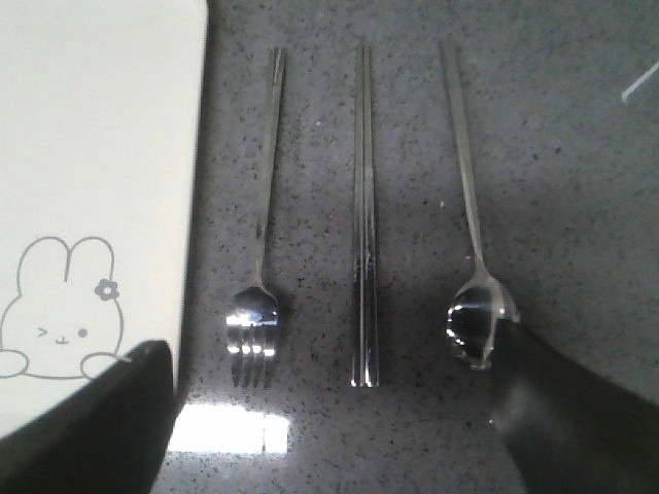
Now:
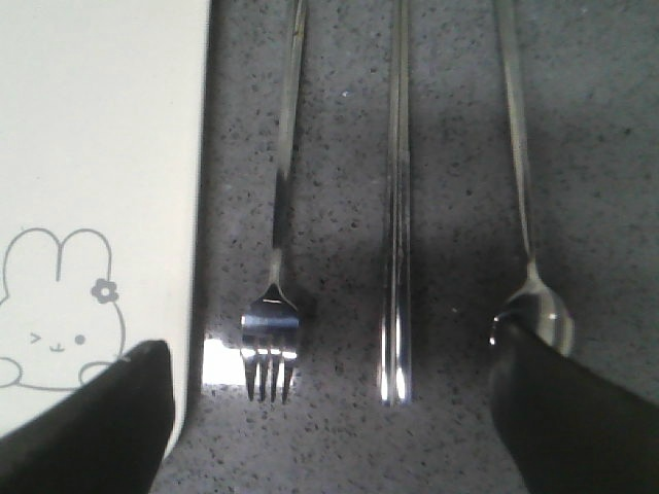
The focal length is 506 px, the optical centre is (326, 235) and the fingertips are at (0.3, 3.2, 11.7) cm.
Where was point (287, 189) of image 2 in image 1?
[269, 200]
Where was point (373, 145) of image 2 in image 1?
[342, 164]
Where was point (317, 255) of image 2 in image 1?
[295, 257]
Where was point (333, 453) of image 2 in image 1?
[309, 433]
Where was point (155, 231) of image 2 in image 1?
[154, 237]
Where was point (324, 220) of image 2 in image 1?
[301, 227]
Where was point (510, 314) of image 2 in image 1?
[464, 305]
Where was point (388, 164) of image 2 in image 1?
[356, 178]
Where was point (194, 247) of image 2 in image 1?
[187, 250]
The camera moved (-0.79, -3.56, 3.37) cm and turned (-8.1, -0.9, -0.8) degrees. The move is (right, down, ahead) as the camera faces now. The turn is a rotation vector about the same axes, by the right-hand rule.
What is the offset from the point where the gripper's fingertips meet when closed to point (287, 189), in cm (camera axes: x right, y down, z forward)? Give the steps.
Match in image 1: (269, 200)
Lens distortion: small
Corrected for the turn = (269, 200) rotated by (8.1, 0.9, 0.8) degrees = (277, 126)
Shift in y = 126 - 189 = -63 px
Pixels from centre = 126 - 235 = -109 px
Depth = (focal length * move down - pixels from centre * move ahead) / shift = (506 * (-3.56) - (-109) * 3.37) / (-63) = (-1801.36 - (-367.33)) / (-63) = -1434.03 / (-63) = 22.8 cm
Right of the camera = (x - centre x) * depth / focal length = (287 - 326) * 22.8 / 506 = -1.8 cm
Down from the camera = (y - centre y) * depth / focal length = (189 - 235) * 22.8 / 506 = -2.1 cm
From the fingertips = (right, down, depth) - fingertips = (-1.8, -2.1, 22.8) - (0.3, 3.2, 11.7) = (-2.1, -5.3, 11.1) cm
If I closed now, would that point be between the fingertips? no
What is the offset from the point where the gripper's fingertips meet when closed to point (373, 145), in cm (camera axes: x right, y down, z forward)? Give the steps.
Match in image 1: (342, 164)
Lens distortion: small
Corrected for the turn = (342, 164) rotated by (8.1, 0.9, 0.8) degrees = (352, 89)
Shift in y = 89 - 145 = -56 px
Pixels from centre = 89 - 235 = -146 px
Depth = (focal length * move down - pixels from centre * move ahead) / shift = (506 * (-3.56) - (-146) * 3.37) / (-56) = (-1801.36 - (-492.02)) / (-56) = -1309.34 / (-56) = 23.4 cm
Right of the camera = (x - centre x) * depth / focal length = (373 - 326) * 23.4 / 506 = 2.2 cm
Down from the camera = (y - centre y) * depth / focal length = (145 - 235) * 23.4 / 506 = -4.2 cm
From the fingertips = (right, down, depth) - fingertips = (2.2, -4.2, 23.4) - (0.3, 3.2, 11.7) = (1.9, -7.4, 11.7) cm
If I closed now, would that point be between the fingertips? no
